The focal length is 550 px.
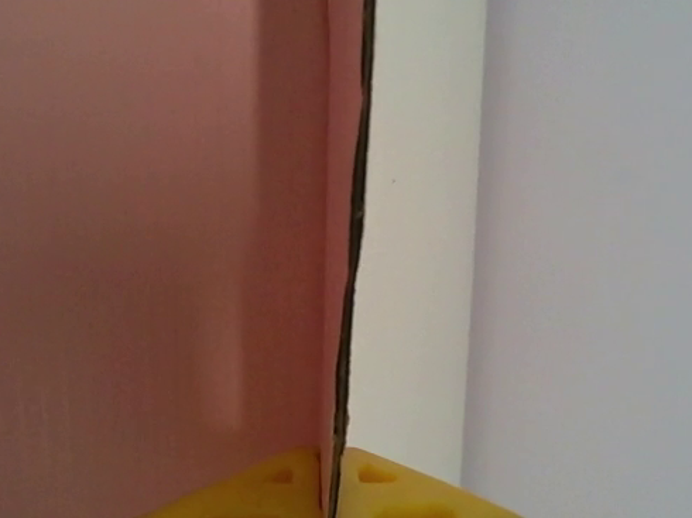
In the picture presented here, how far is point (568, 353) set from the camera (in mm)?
490

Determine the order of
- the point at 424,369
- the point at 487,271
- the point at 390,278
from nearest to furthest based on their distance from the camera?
1. the point at 390,278
2. the point at 424,369
3. the point at 487,271

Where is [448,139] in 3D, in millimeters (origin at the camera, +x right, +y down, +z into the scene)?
(70, -82, 382)

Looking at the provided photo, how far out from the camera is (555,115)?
1.495ft

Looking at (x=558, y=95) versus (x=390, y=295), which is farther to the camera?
(x=558, y=95)

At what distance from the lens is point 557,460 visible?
20.23 inches

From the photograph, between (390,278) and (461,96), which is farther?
(461,96)

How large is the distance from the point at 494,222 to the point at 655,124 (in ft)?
0.47

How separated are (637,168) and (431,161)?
18.5 cm

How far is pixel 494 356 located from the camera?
20.66 inches

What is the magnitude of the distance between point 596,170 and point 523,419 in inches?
9.32

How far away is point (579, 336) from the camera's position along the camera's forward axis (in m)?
0.48

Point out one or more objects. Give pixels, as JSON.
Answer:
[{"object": "pink sheet", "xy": [75, 205]}]

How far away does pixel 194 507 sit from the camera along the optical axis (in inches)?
2.74

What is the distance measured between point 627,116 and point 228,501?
17.67 inches

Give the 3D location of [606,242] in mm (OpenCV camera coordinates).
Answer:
(210, -14, 455)

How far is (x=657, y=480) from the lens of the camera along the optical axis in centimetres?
47.2

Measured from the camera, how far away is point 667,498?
1.547 ft
